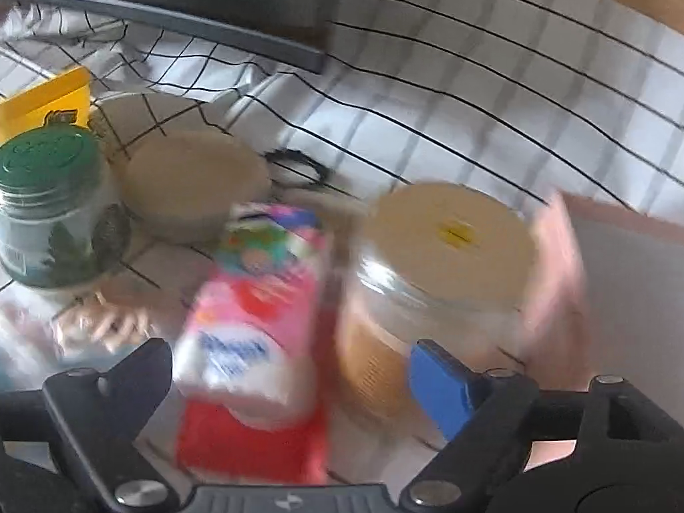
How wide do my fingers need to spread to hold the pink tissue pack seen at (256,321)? Something like 6.0 centimetres.
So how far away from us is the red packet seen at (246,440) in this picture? It's about 21.2 centimetres away.
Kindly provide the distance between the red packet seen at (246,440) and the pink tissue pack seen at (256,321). It's about 5.5 centimetres.
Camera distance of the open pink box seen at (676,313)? Its depth is about 29.1 centimetres.
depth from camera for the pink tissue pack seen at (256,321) That's 22.7 centimetres.
